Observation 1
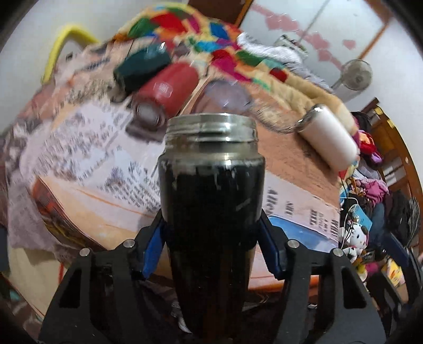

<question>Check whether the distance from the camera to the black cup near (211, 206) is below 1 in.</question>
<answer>no</answer>
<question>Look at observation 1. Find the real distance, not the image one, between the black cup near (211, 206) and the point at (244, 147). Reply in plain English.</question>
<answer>Approximately 1.4 in.</answer>
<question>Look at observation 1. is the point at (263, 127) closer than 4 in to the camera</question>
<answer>no</answer>
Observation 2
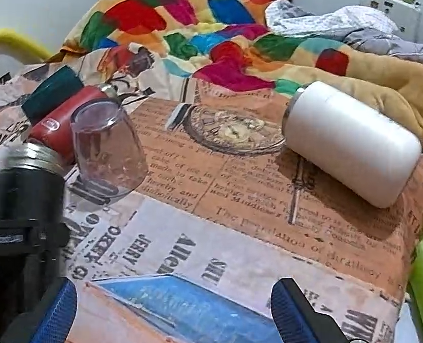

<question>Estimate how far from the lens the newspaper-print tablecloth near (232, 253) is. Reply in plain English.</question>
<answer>10.7 in or so.</answer>
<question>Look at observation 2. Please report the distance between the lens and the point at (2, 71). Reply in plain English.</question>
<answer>About 48.9 in.</answer>
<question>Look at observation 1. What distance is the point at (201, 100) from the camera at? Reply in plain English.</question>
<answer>Its depth is about 6.4 in.</answer>
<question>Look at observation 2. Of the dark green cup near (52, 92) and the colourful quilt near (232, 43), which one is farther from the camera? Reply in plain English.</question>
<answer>It's the colourful quilt.</answer>
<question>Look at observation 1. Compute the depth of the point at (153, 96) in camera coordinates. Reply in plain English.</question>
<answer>I'd say 6.4 in.</answer>
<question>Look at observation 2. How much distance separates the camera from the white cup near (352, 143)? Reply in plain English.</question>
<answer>Around 10.9 in.</answer>
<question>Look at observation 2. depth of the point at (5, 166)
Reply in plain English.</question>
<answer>Its depth is about 7.6 in.</answer>
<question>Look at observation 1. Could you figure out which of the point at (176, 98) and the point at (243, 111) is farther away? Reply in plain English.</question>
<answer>I think the point at (176, 98).</answer>
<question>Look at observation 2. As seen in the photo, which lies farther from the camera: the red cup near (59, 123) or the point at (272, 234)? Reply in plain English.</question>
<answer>the red cup near (59, 123)</answer>
